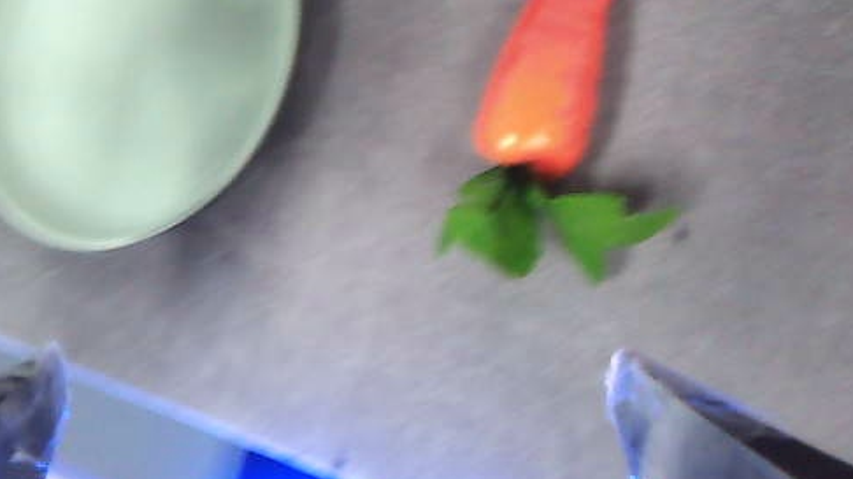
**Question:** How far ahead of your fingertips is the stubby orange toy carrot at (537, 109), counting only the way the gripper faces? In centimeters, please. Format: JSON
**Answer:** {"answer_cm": 16.5}

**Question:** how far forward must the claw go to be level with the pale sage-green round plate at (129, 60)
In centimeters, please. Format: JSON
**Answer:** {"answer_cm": 30.1}

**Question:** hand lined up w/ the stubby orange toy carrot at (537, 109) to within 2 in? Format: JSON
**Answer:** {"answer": false}

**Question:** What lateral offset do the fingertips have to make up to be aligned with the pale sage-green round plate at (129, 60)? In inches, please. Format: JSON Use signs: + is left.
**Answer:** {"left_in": 4.4}

